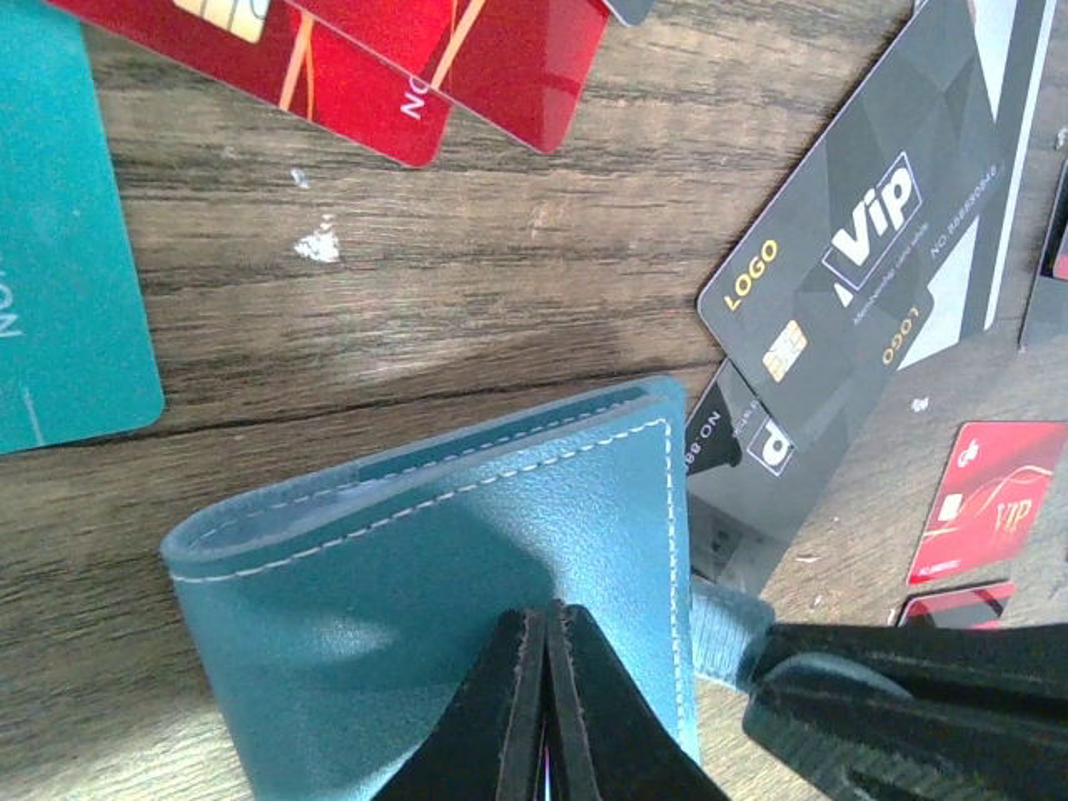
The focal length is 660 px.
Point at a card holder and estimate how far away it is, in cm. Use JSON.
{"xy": [342, 591], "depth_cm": 7.8}
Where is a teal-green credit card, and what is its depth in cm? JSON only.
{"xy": [79, 376], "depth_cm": 7.0}
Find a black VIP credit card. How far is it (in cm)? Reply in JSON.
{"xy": [818, 304], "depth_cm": 13.4}
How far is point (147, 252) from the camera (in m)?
0.070
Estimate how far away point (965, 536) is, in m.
0.216
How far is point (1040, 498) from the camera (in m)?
0.244
